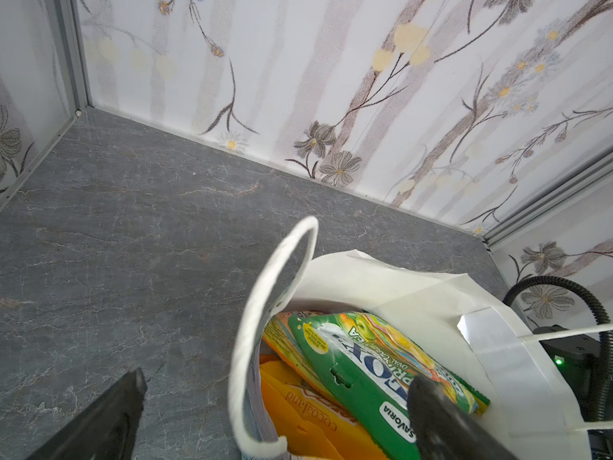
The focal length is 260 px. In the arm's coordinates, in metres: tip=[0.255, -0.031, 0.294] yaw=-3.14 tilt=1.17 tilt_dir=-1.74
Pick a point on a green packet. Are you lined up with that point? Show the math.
Green packet: at (365, 361)
Spot straight below the gripper: (180, 438)
Gap right in the image ≈ 0.106 m
Gap up in the image ≈ 0.035 m
Image right, in the arm's axes = (cos(yaw), sin(yaw)) = (cos(-3.14), sin(-3.14)) = (-1.000, -0.002)
Image up, in the arm's axes = (-sin(yaw), cos(yaw)) = (0.002, -1.000)
Move = gap right × image right + gap up × image up = 0.106 × (-1.000, -0.002) + 0.035 × (0.002, -1.000) = (-0.106, -0.035) m
Target = tip + move = (0.255, -0.031) + (-0.106, -0.035) = (0.149, -0.066) m
Distance to move = √((-0.106)² + (-0.035)²) = 0.112 m
Lined up (within 0.02 m)? 0.112 ≥ 0.02, so no
